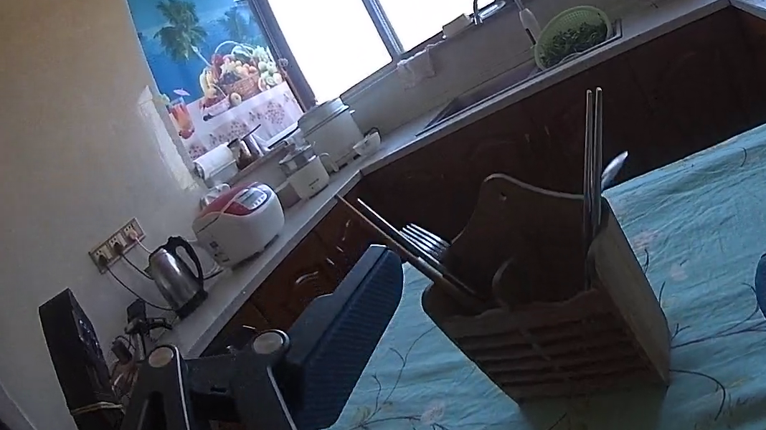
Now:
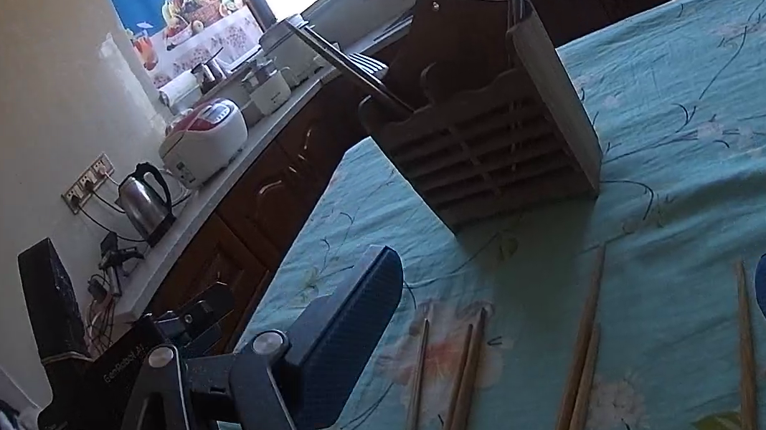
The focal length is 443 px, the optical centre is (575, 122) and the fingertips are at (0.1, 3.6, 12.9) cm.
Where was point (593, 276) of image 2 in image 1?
out of view
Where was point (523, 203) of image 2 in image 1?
[592, 390]
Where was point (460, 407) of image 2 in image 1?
out of view
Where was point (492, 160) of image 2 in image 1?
[564, 358]
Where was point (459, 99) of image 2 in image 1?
[533, 309]
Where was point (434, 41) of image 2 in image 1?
[501, 230]
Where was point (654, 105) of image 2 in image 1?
[723, 283]
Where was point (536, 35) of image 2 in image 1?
[615, 247]
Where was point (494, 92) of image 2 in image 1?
[572, 308]
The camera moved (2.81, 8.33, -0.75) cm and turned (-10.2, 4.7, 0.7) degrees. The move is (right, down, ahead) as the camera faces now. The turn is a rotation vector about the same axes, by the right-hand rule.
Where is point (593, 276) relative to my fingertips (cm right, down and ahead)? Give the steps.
In image 1: out of view, so can't triangulate
Depth ~ 24.6 cm
Right of the camera ~ 1.0 cm
Down from the camera ~ 8.9 cm
From the fingertips = (right, down, depth) - fingertips = (1.0, 8.9, 24.6) - (0.1, 3.6, 12.9) = (0.9, 5.3, 11.7) cm
Would the fingertips close on that exact spot? no
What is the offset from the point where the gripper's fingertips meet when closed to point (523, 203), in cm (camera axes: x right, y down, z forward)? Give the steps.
In image 1: (592, 390)
Lens distortion: too large to triangulate
Depth ~ 31.9 cm
Right of the camera ~ -3.8 cm
Down from the camera ~ 6.0 cm
From the fingertips = (right, down, depth) - fingertips = (-3.8, 6.0, 31.9) - (0.1, 3.6, 12.9) = (-3.9, 2.4, 19.0) cm
Would the fingertips close on that exact spot? no
